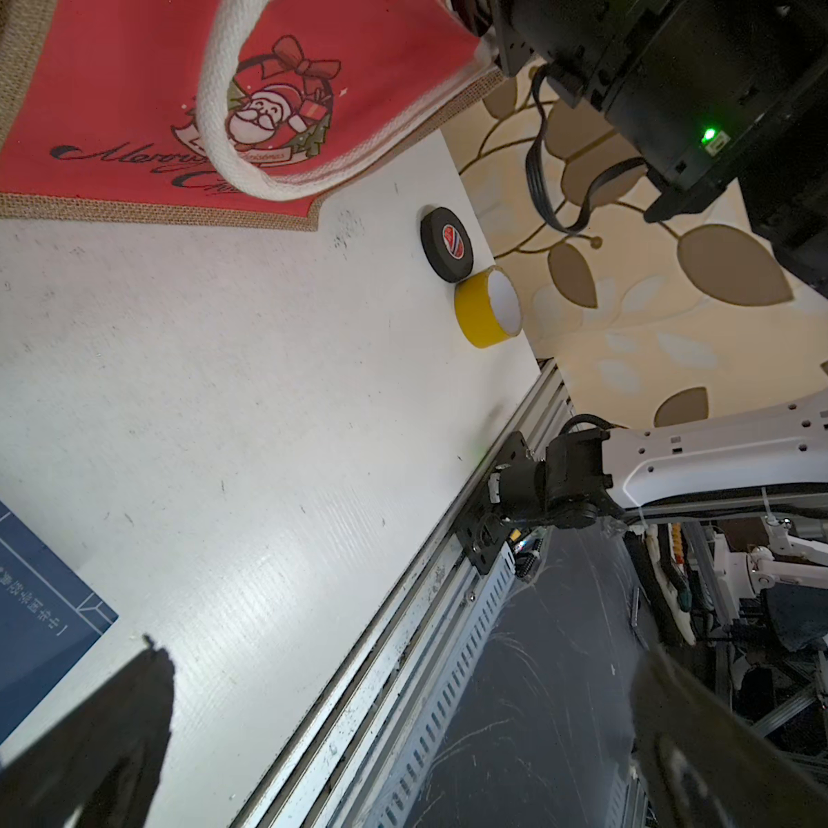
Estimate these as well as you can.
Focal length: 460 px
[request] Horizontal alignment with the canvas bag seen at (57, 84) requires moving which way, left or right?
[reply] Left, I think.
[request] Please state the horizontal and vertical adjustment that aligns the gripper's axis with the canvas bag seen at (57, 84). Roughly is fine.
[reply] Go 6 inches left and 5 inches up.
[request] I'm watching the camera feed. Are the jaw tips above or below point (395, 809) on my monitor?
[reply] The jaw tips appear above point (395, 809) in the 2D image.
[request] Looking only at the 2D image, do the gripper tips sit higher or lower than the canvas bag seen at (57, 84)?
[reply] In the 2D image, the gripper tips appear lower than the canvas bag seen at (57, 84).
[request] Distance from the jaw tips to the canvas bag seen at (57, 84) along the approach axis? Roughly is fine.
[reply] 7 inches or so.
